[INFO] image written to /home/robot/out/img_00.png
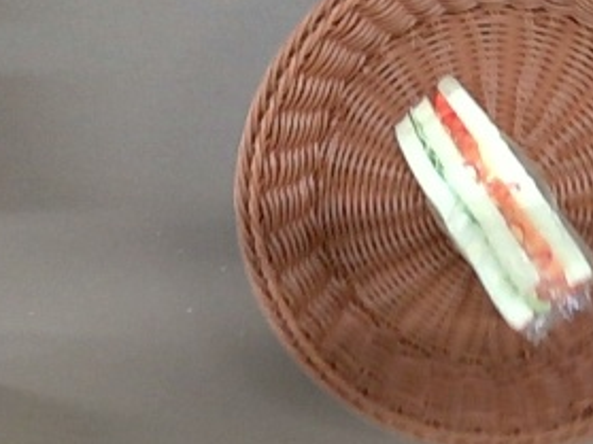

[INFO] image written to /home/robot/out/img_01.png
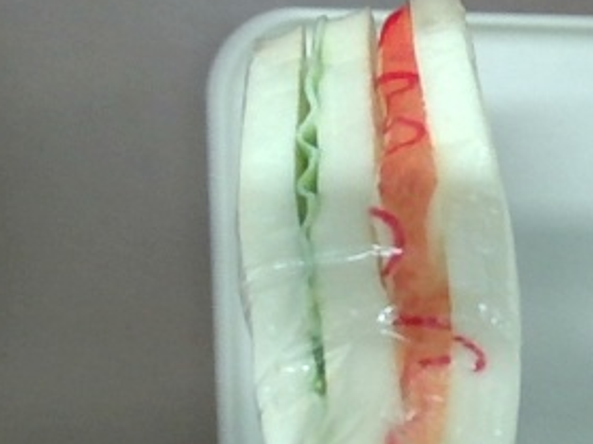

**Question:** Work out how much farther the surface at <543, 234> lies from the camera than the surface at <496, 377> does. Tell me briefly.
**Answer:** Roughly 19.1cm farther from the camera.

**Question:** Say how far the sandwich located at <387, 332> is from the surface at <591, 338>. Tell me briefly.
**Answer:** About 21.7cm.

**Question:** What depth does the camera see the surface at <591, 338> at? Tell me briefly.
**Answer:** The depth is 32.0cm.

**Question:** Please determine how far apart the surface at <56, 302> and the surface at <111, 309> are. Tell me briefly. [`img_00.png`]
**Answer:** That's roughly 3.6cm.

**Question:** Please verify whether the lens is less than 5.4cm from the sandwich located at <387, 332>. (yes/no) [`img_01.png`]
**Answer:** no

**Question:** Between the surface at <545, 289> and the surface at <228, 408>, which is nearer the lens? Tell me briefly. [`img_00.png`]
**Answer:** The surface at <545, 289>.

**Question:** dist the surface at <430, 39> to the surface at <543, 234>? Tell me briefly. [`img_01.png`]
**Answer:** 17.9cm

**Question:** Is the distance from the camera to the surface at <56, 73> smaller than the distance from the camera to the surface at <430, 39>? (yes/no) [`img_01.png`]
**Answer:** no

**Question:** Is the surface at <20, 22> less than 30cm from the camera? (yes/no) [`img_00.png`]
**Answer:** no

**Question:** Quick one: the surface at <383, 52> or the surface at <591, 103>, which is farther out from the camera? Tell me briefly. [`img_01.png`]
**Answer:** The surface at <591, 103>, I'd say.

